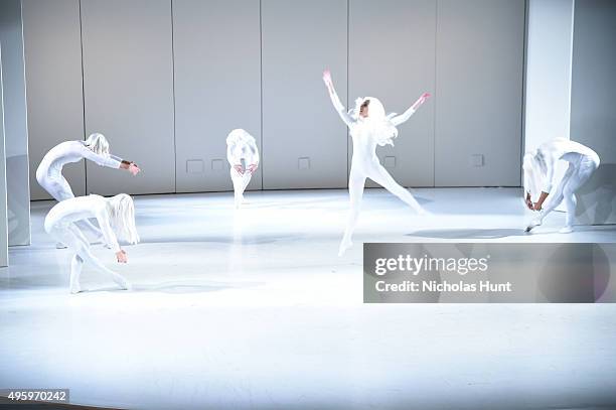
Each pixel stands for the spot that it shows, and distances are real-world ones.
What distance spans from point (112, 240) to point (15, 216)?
572cm

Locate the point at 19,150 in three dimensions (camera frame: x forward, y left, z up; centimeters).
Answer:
(1866, 296, 56)

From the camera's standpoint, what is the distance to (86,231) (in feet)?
68.8

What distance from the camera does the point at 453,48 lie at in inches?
1196

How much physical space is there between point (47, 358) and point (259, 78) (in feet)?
63.3

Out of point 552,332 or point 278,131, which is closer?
point 552,332

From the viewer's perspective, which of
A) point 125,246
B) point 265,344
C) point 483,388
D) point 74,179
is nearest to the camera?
point 483,388

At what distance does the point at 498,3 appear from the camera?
30328 millimetres

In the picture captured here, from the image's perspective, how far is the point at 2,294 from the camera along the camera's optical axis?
13.9m

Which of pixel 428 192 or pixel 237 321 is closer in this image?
pixel 237 321

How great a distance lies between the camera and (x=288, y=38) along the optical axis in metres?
29.5

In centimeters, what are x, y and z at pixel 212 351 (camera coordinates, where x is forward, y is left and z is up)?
(1069, 56, -86)

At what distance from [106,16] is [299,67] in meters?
3.58

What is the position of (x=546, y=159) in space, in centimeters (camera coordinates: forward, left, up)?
(1900, -249, 47)

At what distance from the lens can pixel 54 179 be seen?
1806cm

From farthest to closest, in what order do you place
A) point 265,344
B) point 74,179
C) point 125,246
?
point 74,179
point 125,246
point 265,344

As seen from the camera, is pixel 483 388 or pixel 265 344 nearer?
pixel 483 388

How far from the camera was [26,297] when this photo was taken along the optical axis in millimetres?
13711

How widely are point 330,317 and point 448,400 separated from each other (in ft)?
11.7

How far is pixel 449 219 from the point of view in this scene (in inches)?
882

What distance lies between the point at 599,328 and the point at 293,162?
1846 cm

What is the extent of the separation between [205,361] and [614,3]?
11166 mm

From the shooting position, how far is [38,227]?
21.7m
